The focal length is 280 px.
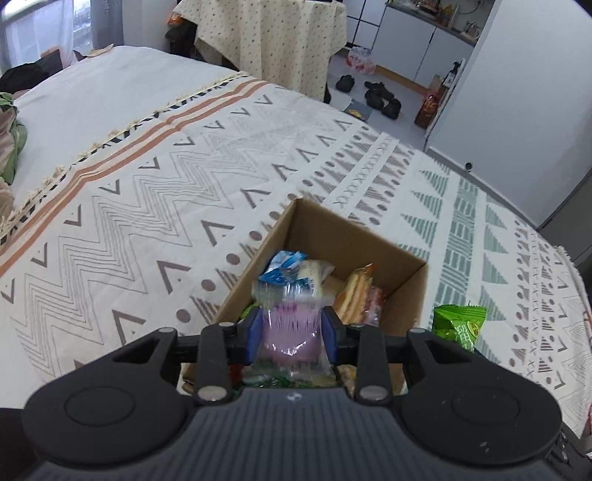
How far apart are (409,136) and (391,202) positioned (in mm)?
1404

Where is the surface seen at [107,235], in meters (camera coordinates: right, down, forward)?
(-0.258, -0.015, 0.320)

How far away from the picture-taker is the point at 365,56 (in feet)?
6.661

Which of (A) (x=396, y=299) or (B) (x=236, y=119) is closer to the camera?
(A) (x=396, y=299)

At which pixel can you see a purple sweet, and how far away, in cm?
(291, 326), 13.3 cm

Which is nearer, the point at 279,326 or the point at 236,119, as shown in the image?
the point at 279,326

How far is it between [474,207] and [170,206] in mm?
593

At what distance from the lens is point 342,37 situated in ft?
2.553

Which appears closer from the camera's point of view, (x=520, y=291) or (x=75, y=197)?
(x=75, y=197)

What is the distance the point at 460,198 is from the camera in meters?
0.515

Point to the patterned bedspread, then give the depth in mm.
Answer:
[147,192], 377 mm

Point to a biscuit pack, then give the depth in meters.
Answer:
[355, 292], 0.266 meters

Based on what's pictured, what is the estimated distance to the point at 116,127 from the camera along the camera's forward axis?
0.462 m

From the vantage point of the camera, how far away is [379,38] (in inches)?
78.10

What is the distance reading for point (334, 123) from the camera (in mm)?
593

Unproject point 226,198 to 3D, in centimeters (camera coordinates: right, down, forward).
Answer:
(-9.7, -6.9, 39.2)

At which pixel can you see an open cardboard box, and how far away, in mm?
(370,241), 271 mm

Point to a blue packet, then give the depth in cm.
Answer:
(282, 266), 26.1 cm

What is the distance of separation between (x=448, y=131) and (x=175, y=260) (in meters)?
1.596

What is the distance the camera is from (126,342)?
0.251 metres

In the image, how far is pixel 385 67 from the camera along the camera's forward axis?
2187 mm

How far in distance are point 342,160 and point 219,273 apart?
33.7 centimetres
